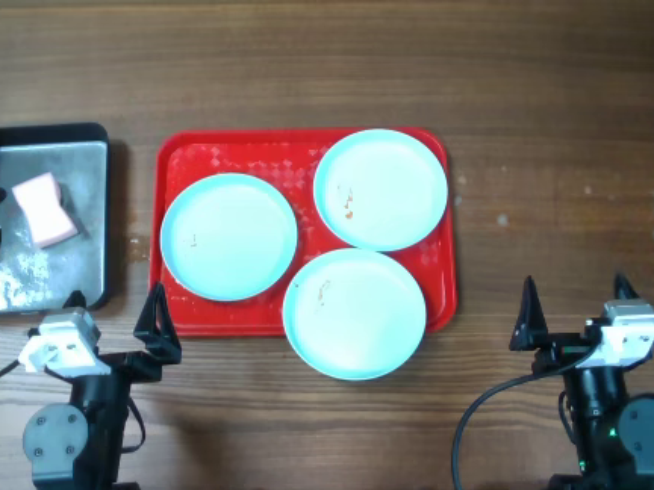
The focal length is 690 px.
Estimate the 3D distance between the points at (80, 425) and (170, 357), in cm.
14.6
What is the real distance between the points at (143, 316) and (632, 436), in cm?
46.8
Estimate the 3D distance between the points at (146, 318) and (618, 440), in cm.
45.6
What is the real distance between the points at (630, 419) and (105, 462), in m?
0.48
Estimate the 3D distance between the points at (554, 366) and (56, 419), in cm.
48.2
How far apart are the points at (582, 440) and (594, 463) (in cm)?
2.5
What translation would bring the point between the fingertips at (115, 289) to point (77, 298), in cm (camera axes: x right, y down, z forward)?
-4.6, 1.0, 1.1
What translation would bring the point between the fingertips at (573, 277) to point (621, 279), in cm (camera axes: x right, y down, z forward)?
4.8, 0.2, -1.1
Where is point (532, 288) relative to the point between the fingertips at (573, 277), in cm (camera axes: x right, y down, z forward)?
-5.1, 1.1, -2.0
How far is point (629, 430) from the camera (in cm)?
58.6
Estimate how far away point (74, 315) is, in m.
0.77
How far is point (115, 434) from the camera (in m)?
0.68
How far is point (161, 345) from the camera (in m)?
0.70
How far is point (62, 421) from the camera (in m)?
0.60
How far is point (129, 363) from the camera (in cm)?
68.2
